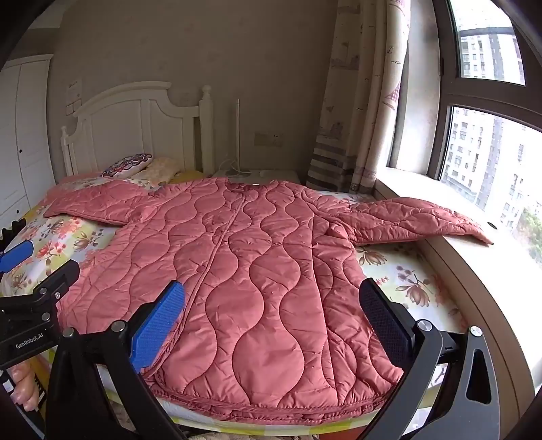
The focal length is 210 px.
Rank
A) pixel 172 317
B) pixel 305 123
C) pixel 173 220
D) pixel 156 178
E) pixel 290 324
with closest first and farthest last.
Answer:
pixel 172 317 < pixel 290 324 < pixel 173 220 < pixel 156 178 < pixel 305 123

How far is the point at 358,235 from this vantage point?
412 millimetres

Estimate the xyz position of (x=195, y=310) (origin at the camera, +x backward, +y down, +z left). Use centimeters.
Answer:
(-24.2, 11.3, 10.0)

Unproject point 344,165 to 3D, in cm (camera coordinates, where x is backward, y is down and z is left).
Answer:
(-82.4, -24.5, -30.4)

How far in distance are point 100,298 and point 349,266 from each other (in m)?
0.405

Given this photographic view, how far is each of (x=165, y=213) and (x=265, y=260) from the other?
11.42 inches

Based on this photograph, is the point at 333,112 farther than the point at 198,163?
No

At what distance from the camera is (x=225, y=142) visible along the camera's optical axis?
4.037ft

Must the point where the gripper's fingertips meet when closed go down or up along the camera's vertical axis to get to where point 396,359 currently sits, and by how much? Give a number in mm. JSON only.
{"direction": "down", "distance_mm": 17}

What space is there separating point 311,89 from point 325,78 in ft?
0.389

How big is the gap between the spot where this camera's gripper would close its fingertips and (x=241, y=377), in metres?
0.135

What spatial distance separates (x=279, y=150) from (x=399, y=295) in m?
1.144

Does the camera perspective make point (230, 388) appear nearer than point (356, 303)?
Yes

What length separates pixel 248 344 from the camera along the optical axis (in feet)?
0.674

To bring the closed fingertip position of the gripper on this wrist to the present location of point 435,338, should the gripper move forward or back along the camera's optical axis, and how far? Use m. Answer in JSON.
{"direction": "back", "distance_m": 0.078}

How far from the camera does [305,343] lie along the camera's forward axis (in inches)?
8.34

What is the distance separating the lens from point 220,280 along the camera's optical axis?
0.960 feet

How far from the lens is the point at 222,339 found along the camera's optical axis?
0.208 meters

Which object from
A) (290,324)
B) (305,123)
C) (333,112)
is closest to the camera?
(290,324)

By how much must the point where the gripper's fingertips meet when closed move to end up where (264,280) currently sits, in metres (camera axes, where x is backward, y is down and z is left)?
(-0.170, 0.046, 0.013)

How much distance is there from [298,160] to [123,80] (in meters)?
1.443

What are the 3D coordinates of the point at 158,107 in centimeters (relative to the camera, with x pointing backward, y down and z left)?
(-105.8, -76.0, 74.7)

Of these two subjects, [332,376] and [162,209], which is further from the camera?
[162,209]

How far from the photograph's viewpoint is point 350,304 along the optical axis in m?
0.255

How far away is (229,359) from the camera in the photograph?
0.188 meters

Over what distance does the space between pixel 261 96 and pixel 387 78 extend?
825 mm

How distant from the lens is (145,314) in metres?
0.070
